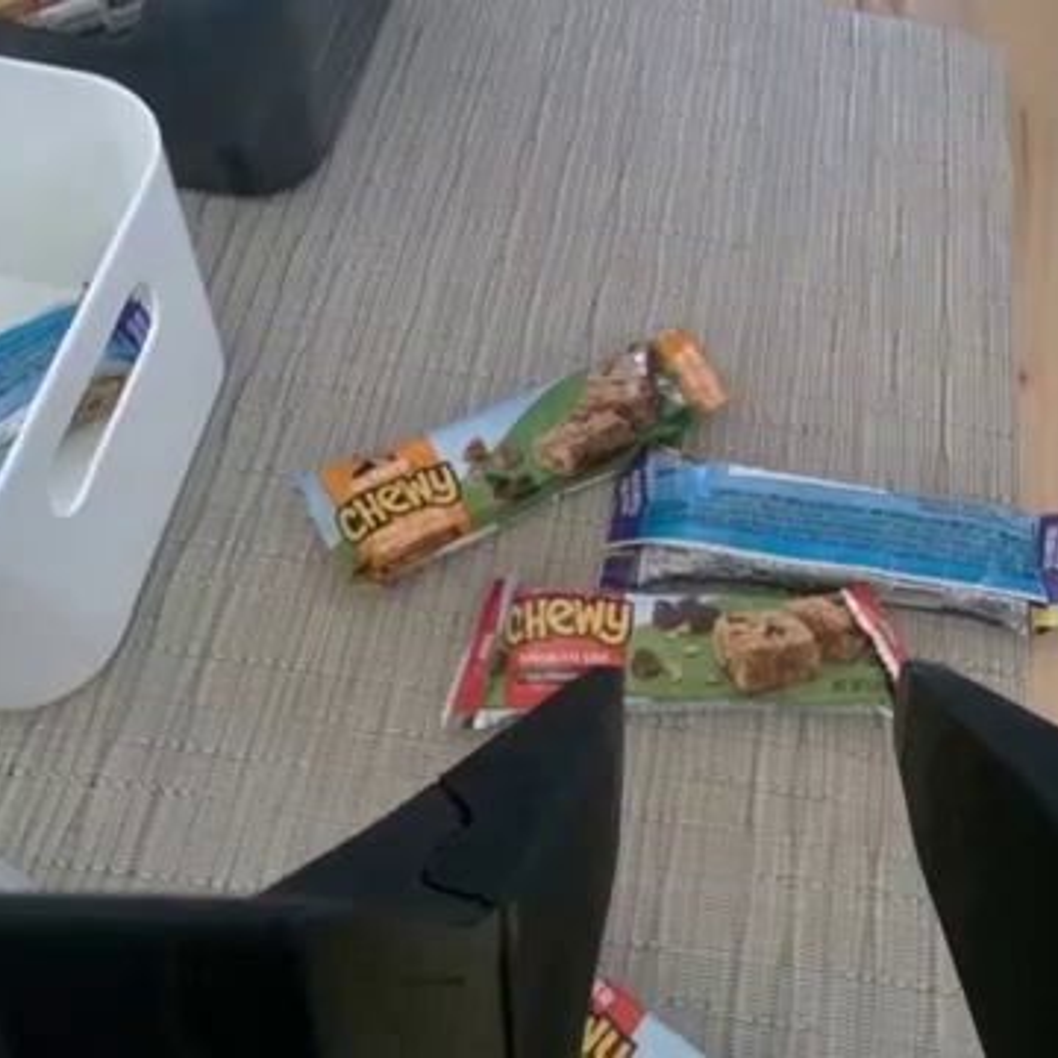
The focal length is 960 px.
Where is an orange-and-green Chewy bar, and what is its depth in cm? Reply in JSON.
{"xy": [521, 462], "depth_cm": 25.4}
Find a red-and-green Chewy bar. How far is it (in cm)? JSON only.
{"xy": [680, 648], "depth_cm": 23.5}
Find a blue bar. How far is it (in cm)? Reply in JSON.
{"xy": [847, 536], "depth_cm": 25.2}
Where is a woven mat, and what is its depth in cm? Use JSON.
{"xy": [580, 177], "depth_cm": 32.0}
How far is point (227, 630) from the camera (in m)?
0.243
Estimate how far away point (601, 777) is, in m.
0.087
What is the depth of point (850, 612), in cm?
24.5
